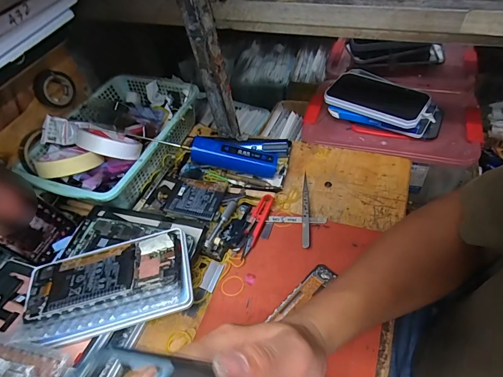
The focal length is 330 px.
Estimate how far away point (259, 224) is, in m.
0.463
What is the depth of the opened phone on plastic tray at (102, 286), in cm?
37.3
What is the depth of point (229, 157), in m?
0.501
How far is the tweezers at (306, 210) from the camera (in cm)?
48.8
